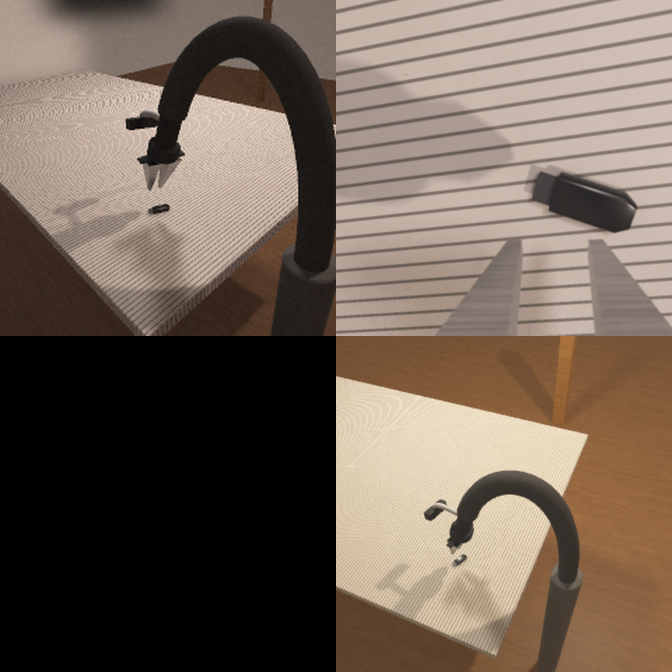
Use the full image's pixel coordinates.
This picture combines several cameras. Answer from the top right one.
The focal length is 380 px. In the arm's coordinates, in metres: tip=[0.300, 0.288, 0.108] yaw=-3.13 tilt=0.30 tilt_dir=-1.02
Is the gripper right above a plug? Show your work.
Plug: pixel (585, 201)
Going straight down, the gripper lands at: (572, 196)
Error right in the picture ≈ 0.006 m
Error up in the picture ≈ -0.002 m
Picture right, in the arm's axes = (cos(yaw), sin(yaw)) = (cos(-3.13), sin(-3.13)) = (-1.000, -0.012)
Picture up, in the arm's axes = (-sin(yaw), cos(yaw)) = (0.012, -1.000)
Move = error right × picture right + error up × picture up = 0.006 × (-1.000, -0.012) + (-0.002) × (0.012, -1.000) = (-0.006, 0.002) m
New position = tip + move = (0.300, 0.288) + (-0.006, 0.002) = (0.294, 0.290) m
Distance to move = √((-0.006)² + 0.002²) = 0.006 m
Lined up (within 0.02 m)? 0.006 < 0.02, so yes
